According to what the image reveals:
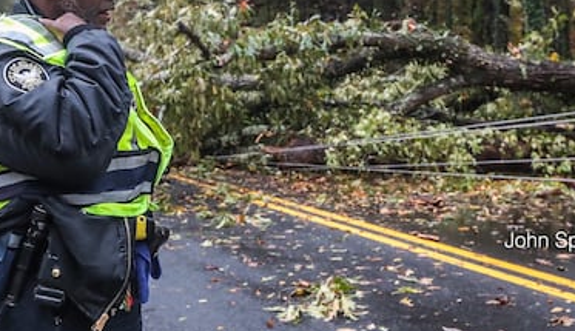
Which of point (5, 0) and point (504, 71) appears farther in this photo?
point (5, 0)

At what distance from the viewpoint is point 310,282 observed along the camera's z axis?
15.7ft

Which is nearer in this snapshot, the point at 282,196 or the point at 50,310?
the point at 50,310

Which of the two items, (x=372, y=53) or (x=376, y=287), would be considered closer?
(x=376, y=287)

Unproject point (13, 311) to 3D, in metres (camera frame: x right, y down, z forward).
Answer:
(-0.70, 0.37, 1.82)

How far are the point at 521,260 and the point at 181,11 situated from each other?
5.29 m

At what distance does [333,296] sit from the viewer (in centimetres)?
435

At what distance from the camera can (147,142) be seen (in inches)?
77.9

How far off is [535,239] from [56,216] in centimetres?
459

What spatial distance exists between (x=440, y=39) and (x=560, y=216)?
3.24m

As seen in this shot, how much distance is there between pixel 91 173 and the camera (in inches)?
68.0

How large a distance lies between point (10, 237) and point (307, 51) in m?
7.06

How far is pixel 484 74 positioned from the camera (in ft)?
29.1

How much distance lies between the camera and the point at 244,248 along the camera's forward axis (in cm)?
580

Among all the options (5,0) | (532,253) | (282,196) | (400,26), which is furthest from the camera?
(5,0)

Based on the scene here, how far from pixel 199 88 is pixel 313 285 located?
165 inches

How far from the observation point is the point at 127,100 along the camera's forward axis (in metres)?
1.80

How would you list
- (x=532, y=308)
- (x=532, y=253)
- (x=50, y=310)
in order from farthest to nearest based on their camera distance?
(x=532, y=253) > (x=532, y=308) > (x=50, y=310)

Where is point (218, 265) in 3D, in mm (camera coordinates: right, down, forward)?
(-530, 770, 5371)

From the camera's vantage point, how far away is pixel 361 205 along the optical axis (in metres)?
7.15

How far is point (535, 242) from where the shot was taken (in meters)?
5.43

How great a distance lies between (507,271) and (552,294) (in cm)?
52

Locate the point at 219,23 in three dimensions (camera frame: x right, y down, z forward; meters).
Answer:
(-0.84, -1.76, 8.52)
